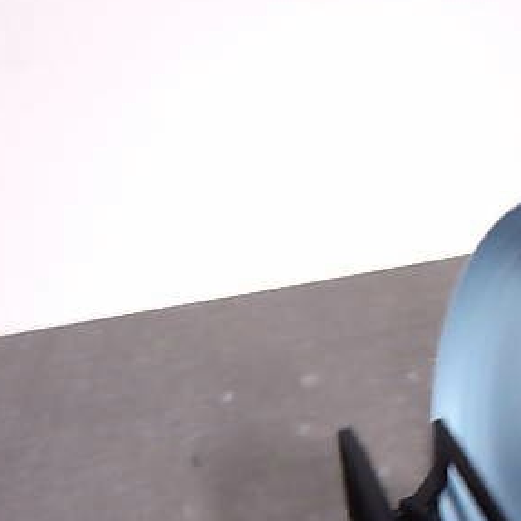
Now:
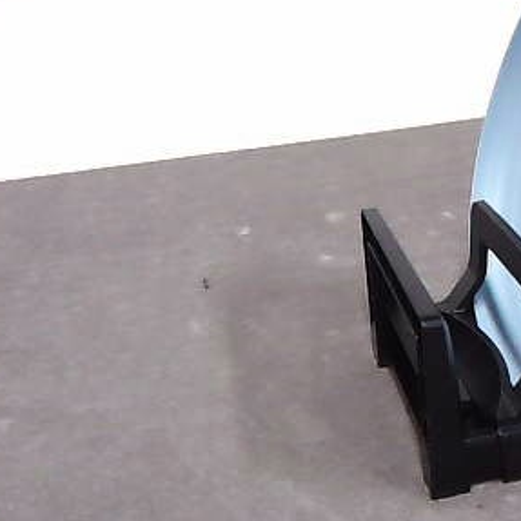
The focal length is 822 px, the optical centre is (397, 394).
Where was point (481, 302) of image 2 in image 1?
[445, 505]
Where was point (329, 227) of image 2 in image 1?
[305, 393]
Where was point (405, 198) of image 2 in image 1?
[374, 358]
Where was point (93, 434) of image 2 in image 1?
out of view
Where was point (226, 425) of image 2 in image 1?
out of view
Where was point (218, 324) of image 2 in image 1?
[210, 508]
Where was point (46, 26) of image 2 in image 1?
[38, 200]
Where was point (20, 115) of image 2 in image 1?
[13, 277]
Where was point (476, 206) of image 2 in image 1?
[439, 418]
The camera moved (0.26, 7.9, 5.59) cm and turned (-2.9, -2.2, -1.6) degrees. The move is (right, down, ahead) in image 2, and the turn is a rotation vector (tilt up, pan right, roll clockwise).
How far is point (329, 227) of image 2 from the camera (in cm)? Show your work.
Match in image 1: (305, 393)
Lens distortion: small
With the camera's turn undone = (305, 393) rotated by (2.9, 2.2, 1.6) degrees = (337, 349)
Disparity in y = 349 - 227 = 122 px
Pixels from centre = 349 - 394 = -45 px
Depth = (focal length * move down - pixels from centre * move ahead) / disparity = (822 * 7.9 - (-45) * 5.59) / 122 = (6493.8 - (-251.55)) / 122 = 6745.35 / 122 = 55.3 cm
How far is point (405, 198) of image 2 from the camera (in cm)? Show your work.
Match in image 1: (374, 358)
Lens distortion: small
With the camera's turn undone = (374, 358) rotated by (2.9, 2.2, 1.6) degrees = (407, 316)
Disparity in y = 316 - 198 = 118 px
Pixels from centre = 316 - 394 = -78 px
Depth = (focal length * move down - pixels from centre * move ahead) / disparity = (822 * 7.9 - (-78) * 5.59) / 118 = (6493.8 - (-436.02)) / 118 = 6929.82 / 118 = 58.7 cm
